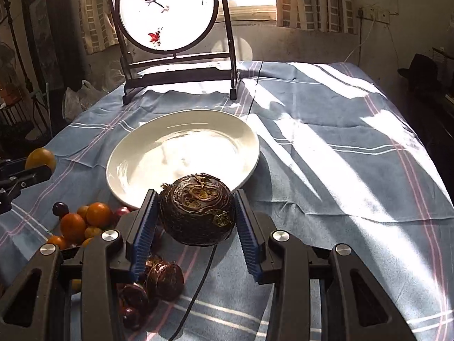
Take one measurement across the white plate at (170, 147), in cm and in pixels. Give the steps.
Actual span ≈ 25.9 cm
Edges: (106, 169), (258, 141)
Apparent span = sqrt((258 - 106)^2 + (169 - 141)^2) = 155 px
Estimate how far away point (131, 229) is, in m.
0.084
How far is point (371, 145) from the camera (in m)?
0.306
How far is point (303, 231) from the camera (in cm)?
21.8
